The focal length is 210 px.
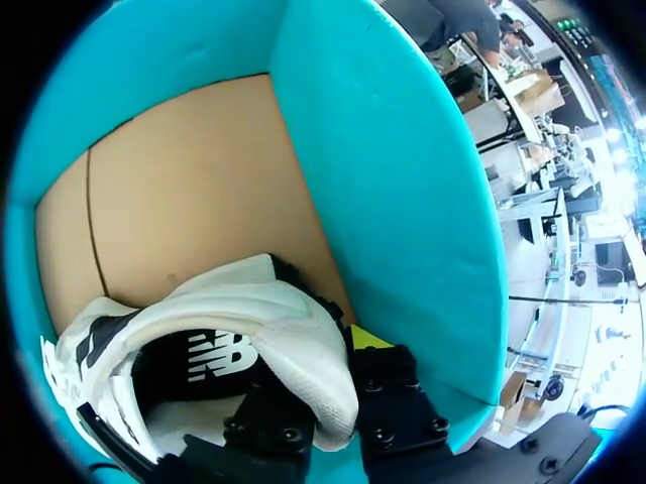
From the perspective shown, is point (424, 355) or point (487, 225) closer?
point (487, 225)

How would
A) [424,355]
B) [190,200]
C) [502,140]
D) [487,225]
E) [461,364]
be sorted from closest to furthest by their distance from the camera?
[487,225] < [461,364] < [424,355] < [190,200] < [502,140]

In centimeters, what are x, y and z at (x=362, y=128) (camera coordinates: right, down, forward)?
(1.2, -5.5, 8.7)

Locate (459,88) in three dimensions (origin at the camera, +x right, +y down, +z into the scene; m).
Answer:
(1.118, -1.458, 1.277)

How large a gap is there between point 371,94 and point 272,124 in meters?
0.12

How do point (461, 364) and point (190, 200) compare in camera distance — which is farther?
point (190, 200)

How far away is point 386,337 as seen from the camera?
5.80 inches

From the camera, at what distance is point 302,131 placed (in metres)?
0.14

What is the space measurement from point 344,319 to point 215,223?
132mm

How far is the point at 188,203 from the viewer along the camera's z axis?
13.0 cm

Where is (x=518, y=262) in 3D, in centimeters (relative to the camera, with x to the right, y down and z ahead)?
(224.3, 18.1, 191.8)

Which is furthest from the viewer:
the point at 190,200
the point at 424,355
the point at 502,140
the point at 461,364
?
the point at 502,140

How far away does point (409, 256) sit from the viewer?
0.311 ft

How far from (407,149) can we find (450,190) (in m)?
0.02

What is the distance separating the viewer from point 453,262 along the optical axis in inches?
2.86

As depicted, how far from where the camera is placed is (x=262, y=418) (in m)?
0.05

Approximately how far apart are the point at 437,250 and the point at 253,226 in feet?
0.42

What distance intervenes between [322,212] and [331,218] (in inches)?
0.57

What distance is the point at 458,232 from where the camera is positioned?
0.216ft

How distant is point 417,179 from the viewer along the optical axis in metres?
0.07

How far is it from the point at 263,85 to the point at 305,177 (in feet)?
0.36

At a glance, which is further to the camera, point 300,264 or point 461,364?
point 300,264

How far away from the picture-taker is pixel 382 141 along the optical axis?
0.08 metres
